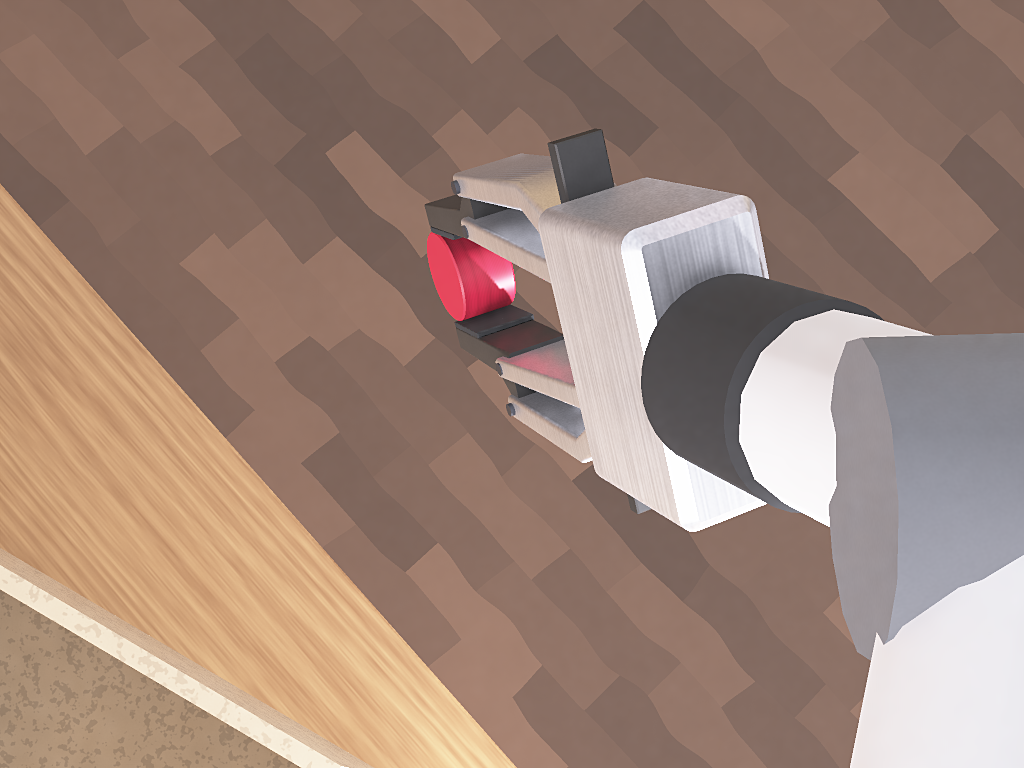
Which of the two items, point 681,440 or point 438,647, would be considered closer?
point 681,440

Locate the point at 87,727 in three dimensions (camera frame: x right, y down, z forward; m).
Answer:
(-0.223, 0.180, 0.818)

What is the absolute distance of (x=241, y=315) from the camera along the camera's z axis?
175.3 cm

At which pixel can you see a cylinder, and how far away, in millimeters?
(469, 276), 552 millimeters

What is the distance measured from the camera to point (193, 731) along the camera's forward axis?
0.82 meters

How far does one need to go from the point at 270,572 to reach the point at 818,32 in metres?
1.22

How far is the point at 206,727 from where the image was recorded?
817 mm

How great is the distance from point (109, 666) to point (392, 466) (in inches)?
34.82

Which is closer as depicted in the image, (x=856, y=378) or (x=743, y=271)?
(x=856, y=378)

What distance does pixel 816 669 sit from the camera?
164.2cm

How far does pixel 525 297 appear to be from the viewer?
5.756 ft

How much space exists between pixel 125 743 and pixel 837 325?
58.7cm

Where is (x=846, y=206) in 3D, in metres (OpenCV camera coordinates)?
(0.382, -0.203, 1.779)

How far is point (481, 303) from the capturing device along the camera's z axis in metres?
0.56

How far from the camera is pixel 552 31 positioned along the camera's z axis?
6.041ft

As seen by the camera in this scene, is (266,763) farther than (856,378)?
Yes

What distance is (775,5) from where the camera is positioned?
1847 millimetres

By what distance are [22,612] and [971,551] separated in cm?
67.3
